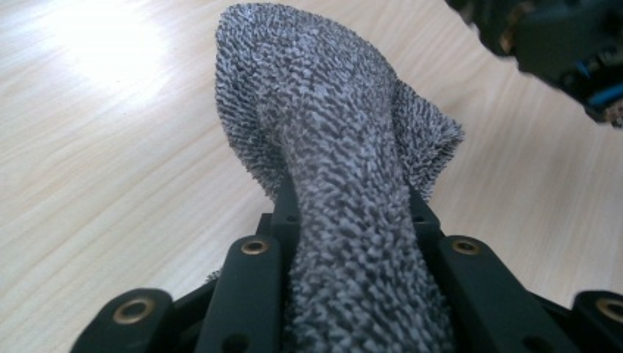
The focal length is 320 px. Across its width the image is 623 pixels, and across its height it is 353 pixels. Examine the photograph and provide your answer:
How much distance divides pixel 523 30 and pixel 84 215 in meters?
0.218

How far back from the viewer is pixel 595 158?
0.257 metres

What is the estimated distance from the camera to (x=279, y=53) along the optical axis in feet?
0.315

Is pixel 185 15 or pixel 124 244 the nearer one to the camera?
pixel 124 244

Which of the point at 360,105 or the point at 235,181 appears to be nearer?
the point at 360,105

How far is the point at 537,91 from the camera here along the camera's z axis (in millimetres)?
291

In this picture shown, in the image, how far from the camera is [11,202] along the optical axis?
0.584 ft

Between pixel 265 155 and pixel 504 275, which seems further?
pixel 265 155

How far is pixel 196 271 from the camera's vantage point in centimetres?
17.3

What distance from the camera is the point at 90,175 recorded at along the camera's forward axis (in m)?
0.192

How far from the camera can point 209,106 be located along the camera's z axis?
0.231 m

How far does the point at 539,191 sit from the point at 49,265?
0.313 metres

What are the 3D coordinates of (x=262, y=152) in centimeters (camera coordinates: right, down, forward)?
(-1.7, -0.8, 10.7)

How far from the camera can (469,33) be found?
0.326 meters

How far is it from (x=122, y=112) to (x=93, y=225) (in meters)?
0.083

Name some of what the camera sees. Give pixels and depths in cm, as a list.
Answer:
- grey knitted cloth [331,147]: 7.3 cm

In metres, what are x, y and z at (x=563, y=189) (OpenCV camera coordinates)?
(0.188, 0.009, 0.236)

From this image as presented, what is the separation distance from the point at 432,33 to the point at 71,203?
1.090ft
